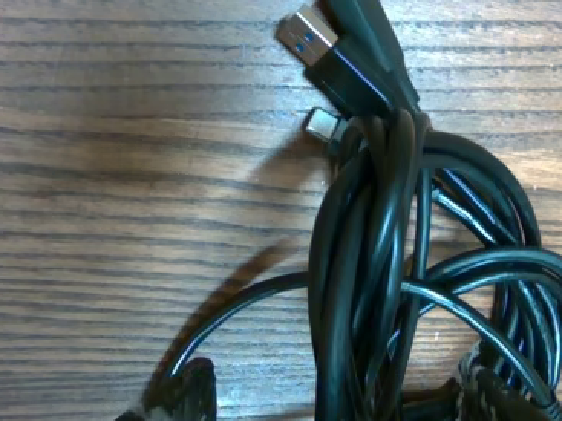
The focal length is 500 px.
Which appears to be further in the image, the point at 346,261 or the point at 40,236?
the point at 40,236

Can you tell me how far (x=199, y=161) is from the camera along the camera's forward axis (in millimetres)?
141

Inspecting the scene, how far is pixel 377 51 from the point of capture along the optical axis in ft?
0.42

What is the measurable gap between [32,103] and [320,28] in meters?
0.07

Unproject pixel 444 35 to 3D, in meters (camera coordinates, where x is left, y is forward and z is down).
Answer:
(-0.048, 0.141, -0.051)

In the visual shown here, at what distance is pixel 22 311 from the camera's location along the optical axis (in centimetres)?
14.4

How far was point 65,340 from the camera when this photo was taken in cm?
14.6

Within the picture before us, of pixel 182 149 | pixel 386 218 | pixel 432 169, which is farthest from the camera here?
pixel 182 149

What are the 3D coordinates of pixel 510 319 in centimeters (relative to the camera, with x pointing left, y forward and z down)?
(-7.3, 15.0, 3.5)

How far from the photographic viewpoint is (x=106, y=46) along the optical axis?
0.13 m

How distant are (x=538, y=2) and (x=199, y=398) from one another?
14.3cm

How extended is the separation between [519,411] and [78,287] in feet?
0.38

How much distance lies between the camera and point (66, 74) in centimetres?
13.3

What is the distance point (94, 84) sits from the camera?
0.441 feet

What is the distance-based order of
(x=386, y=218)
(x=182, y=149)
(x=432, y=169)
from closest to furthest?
(x=386, y=218), (x=432, y=169), (x=182, y=149)

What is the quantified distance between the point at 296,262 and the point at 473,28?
88 millimetres

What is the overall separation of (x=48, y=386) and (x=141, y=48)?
0.318ft

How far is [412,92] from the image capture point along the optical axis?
0.444 feet

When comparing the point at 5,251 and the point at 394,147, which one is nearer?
the point at 394,147

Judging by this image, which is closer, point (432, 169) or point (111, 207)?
point (432, 169)

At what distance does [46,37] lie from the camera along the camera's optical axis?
0.431ft

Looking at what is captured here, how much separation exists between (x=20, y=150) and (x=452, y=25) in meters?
0.12

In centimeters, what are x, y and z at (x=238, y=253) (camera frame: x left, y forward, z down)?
(1.2, 14.7, 1.2)
